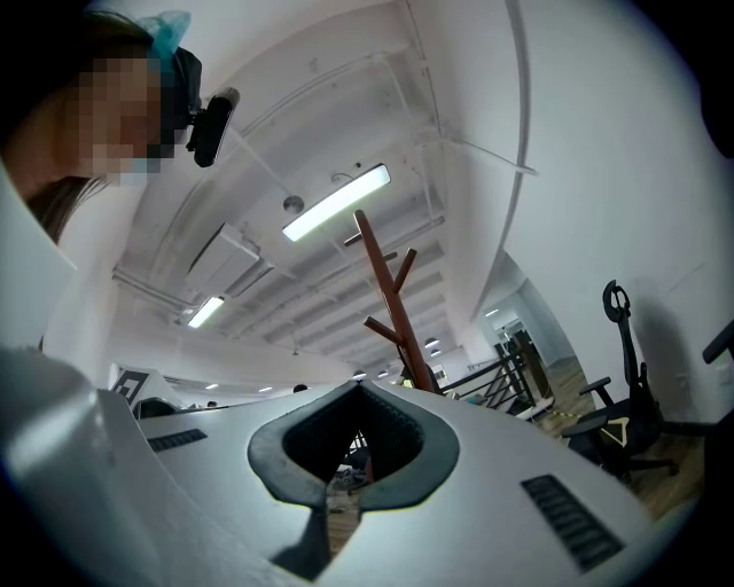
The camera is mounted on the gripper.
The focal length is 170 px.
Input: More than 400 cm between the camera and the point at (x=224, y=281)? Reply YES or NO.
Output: NO
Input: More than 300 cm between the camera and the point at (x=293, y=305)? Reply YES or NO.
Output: YES
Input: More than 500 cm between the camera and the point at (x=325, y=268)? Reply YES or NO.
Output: NO
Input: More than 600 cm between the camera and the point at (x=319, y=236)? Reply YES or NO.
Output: NO
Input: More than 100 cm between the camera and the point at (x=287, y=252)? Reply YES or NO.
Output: YES
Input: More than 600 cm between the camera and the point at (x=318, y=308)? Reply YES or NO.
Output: NO
